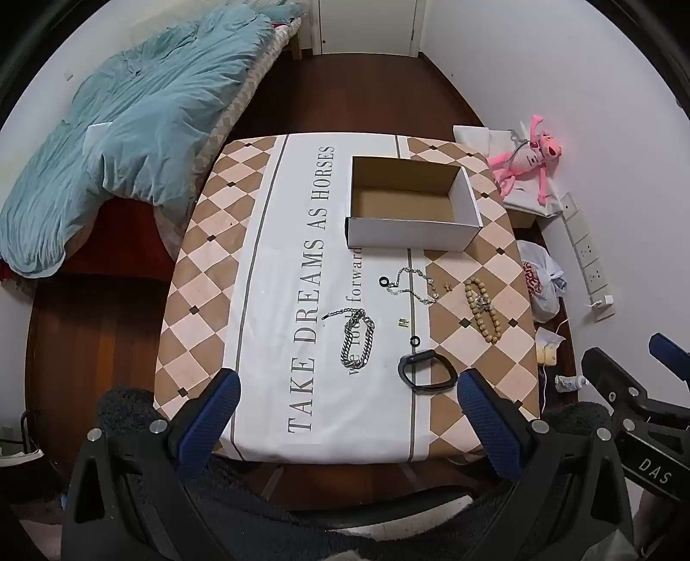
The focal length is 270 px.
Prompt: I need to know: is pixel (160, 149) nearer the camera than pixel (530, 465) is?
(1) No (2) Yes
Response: 1

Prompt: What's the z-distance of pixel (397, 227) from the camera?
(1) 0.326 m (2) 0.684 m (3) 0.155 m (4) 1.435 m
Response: 1

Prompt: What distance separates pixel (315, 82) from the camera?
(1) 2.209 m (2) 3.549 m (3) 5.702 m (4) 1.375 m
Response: 4

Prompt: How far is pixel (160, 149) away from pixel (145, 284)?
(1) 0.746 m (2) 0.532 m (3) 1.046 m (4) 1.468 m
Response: 1

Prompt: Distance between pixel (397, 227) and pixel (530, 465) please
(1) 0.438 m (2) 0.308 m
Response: 2

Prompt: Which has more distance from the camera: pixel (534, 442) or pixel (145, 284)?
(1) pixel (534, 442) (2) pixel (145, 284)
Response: 2

